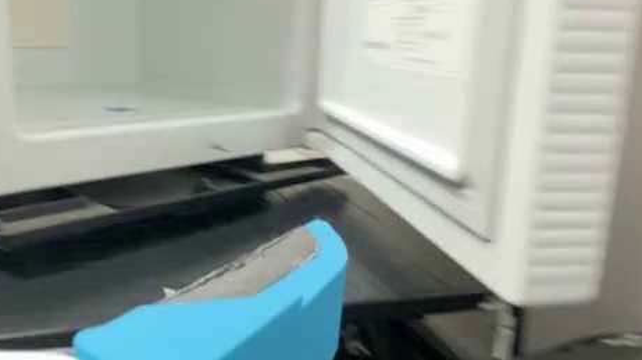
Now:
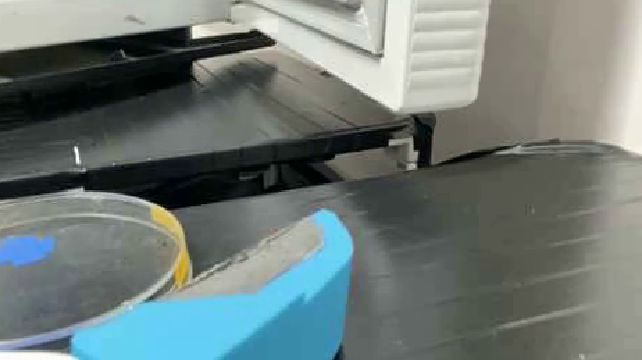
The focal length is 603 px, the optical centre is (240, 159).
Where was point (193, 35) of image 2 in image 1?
[270, 160]
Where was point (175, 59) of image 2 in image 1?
[255, 189]
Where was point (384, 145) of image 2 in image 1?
[474, 306]
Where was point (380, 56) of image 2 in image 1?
[490, 241]
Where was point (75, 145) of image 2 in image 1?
[168, 285]
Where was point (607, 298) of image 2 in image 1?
out of view
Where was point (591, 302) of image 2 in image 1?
out of view
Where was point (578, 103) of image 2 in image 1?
out of view
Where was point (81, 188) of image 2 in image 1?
hidden
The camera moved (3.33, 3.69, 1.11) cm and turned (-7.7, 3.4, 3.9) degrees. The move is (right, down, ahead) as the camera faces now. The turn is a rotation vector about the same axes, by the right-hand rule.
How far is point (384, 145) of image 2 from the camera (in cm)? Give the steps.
Same point in image 1: (474, 306)
Lens distortion: small
Without the rotation = (474, 306) rotated by (7.7, -3.4, -3.9) degrees = (436, 206)
Parallax in y = 206 - 145 = 61 px
Pixels from centre = 206 - 159 = 47 px
Depth = (focal length * move down - pixels from centre * move ahead) / parallax = (603 * 3.69 - 47 * 1.11) / 61 = (2225.07 - 52.17) / 61 = 2172.9 / 61 = 35.6 cm
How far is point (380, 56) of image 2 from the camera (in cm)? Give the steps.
Same point in image 1: (490, 241)
Lens distortion: small
Without the rotation = (490, 241) rotated by (7.7, -3.4, -3.9) degrees = (449, 143)
Parallax in y = 143 - 56 = 87 px
Pixels from centre = 143 - 159 = -16 px
Depth = (focal length * move down - pixels from centre * move ahead) / parallax = (603 * 3.69 - (-16) * 1.11) / 87 = (2225.07 - (-17.76)) / 87 = 2242.83 / 87 = 25.8 cm
